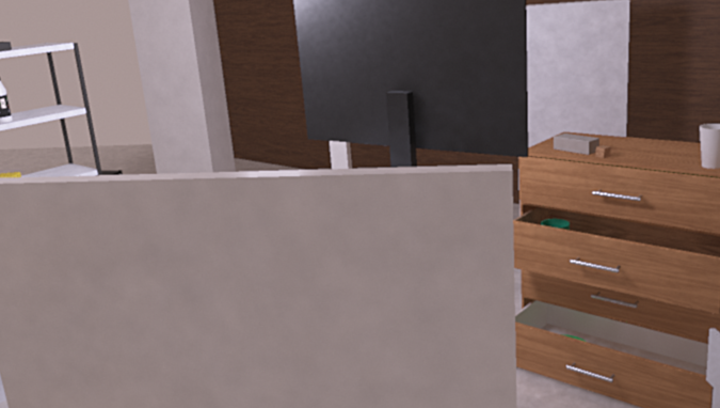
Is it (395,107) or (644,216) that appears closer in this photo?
(395,107)

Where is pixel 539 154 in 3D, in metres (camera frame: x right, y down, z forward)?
(0.560, -0.155, 2.249)

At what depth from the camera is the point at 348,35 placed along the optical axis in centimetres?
165.3

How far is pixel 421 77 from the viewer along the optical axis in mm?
1570

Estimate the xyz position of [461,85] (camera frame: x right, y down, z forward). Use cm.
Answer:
(21.4, -24.9, 151.9)

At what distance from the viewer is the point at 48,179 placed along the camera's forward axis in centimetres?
69.3

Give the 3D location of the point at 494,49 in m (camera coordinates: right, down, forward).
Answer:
(0.272, -0.311, 1.451)

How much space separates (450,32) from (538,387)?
1.219 m

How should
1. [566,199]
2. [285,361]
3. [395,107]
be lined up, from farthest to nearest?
[566,199] → [395,107] → [285,361]

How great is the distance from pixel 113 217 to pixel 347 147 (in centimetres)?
224.8

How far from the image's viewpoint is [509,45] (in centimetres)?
142.9

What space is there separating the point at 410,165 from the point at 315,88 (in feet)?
1.061

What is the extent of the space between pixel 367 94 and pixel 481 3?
0.356 m

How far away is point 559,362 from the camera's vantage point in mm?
2202

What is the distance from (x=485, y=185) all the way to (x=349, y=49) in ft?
3.673

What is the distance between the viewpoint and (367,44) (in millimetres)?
1629

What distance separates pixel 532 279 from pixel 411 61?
108.4 centimetres

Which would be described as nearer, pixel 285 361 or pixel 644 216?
pixel 285 361

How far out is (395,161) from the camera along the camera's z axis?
164.6cm

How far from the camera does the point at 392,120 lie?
5.306 ft

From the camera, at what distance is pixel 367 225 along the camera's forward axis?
2.087 ft

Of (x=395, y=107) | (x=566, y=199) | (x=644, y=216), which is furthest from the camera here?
(x=566, y=199)
